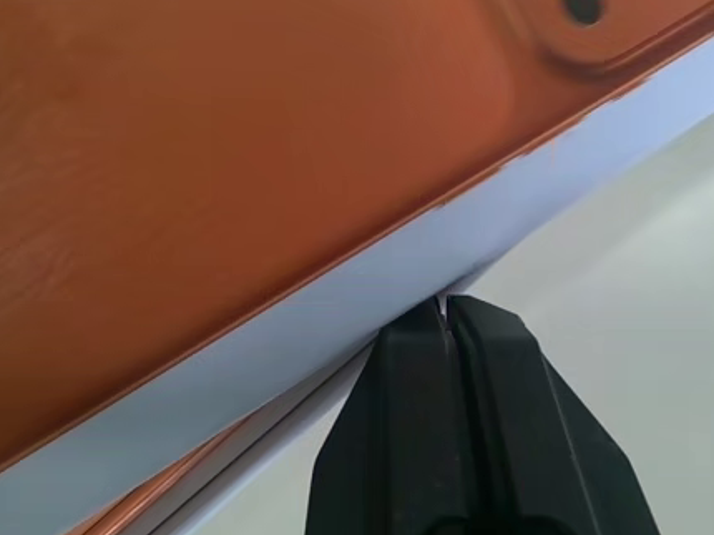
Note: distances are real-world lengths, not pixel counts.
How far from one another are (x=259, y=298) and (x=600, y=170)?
0.162ft

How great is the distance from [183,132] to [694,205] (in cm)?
11.1

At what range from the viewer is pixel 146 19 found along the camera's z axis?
0.086 m

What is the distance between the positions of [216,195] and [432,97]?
33mm

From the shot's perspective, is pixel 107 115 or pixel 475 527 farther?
pixel 107 115

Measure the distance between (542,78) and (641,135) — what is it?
0.64 inches

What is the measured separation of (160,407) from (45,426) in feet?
0.057

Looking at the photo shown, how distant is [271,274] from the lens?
89 millimetres

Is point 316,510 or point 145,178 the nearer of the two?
point 316,510

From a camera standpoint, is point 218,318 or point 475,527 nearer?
point 475,527

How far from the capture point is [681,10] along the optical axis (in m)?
0.093

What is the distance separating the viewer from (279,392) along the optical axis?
0.273 feet

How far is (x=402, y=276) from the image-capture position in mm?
84

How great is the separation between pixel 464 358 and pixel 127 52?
0.057 metres

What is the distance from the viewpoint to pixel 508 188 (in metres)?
0.086

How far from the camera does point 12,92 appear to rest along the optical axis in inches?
3.24

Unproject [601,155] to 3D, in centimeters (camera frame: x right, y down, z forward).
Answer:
(3.3, -1.5, 8.8)

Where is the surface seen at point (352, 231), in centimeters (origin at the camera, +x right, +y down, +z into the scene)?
(-0.1, -0.5, 9.0)

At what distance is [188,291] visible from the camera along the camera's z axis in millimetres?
87

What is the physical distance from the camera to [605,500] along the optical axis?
60mm

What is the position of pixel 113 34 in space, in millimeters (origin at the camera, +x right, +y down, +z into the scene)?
(-31, -30, 85)
